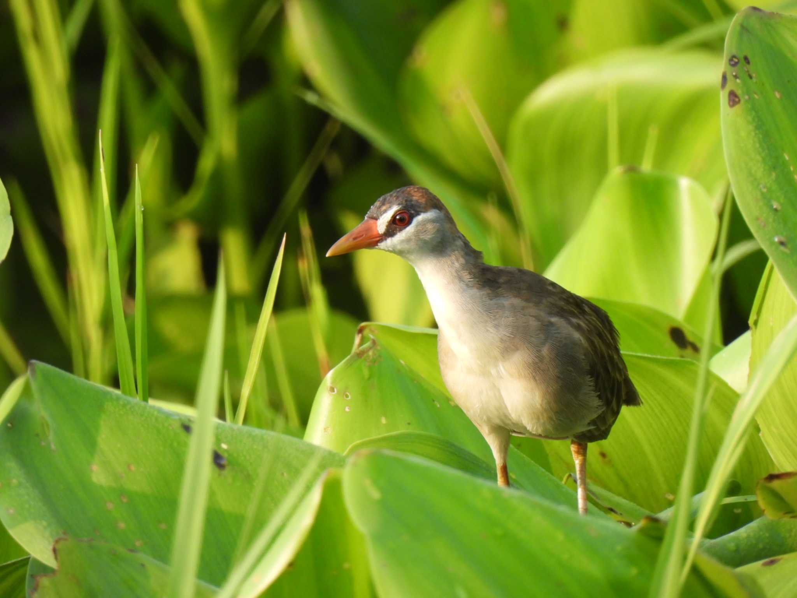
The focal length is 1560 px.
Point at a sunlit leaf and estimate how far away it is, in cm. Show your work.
Pixel: (603, 143)
Endpoints: (518, 185), (717, 76)
Apparent span = √((717 - 518)² + (185 - 76)²) = 227 px
True span ≈ 11.8 cm
Depth = focal length · true span / apparent span = 1560 · 11.8 / 227 = 81.1 cm
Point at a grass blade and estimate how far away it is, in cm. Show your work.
Pixel: (116, 291)
Endpoints: (100, 133), (128, 394)
Apparent span = √((128 - 100)² + (394 - 133)²) = 262 px
True span ≈ 9.0 cm
Depth = focal length · true span / apparent span = 1560 · 9.0 / 262 = 53.6 cm
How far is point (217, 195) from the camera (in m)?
1.053
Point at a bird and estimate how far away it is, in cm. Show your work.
Pixel: (506, 334)
Endpoints: (377, 200), (602, 439)
Apparent span = √((602 - 377)² + (439 - 200)²) = 328 px
True span ≈ 12.4 cm
Depth = focal length · true span / apparent span = 1560 · 12.4 / 328 = 59.0 cm
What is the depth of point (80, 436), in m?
0.485
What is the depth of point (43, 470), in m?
0.482
